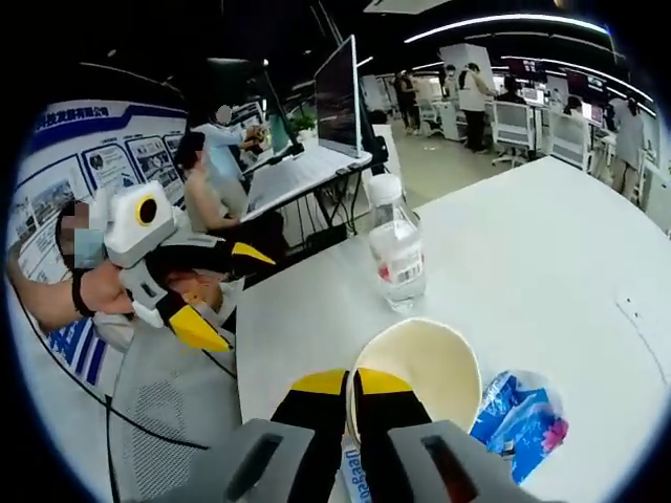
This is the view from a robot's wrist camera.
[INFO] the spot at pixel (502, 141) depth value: 1787 mm
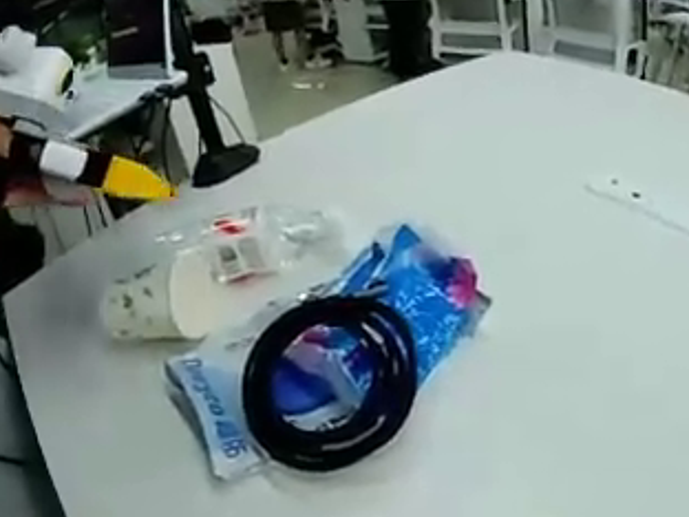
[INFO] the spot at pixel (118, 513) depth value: 240 mm
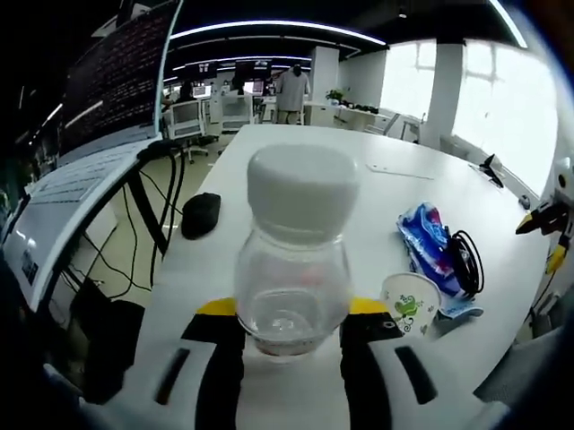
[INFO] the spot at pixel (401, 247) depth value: 270 mm
